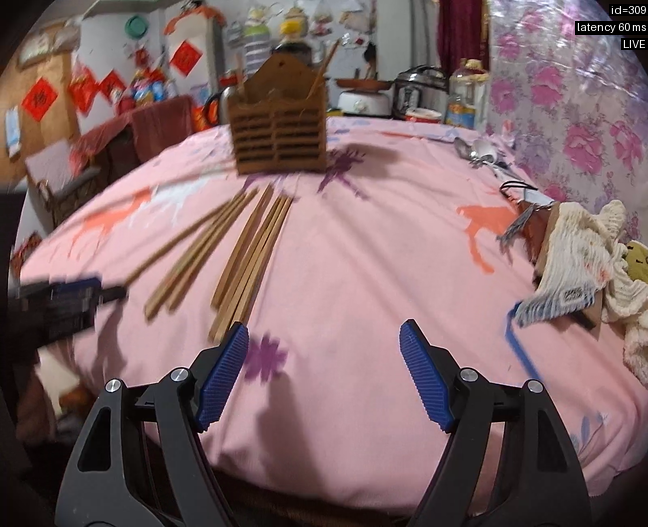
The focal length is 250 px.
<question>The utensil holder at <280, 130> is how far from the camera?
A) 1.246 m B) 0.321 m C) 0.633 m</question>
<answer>B)</answer>
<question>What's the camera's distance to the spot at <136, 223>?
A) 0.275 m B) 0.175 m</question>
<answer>A)</answer>
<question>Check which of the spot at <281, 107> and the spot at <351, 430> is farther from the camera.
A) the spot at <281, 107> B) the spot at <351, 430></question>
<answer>A)</answer>
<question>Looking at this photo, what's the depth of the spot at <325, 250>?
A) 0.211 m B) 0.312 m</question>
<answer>A)</answer>
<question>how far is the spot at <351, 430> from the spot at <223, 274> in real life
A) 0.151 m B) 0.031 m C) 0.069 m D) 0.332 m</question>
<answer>A)</answer>
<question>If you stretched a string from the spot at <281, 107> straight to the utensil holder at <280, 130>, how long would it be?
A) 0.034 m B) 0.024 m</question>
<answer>A)</answer>
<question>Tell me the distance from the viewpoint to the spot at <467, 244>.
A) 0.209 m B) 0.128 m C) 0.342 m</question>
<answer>A)</answer>
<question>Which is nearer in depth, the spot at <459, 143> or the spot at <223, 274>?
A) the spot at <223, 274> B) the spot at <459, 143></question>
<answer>A)</answer>
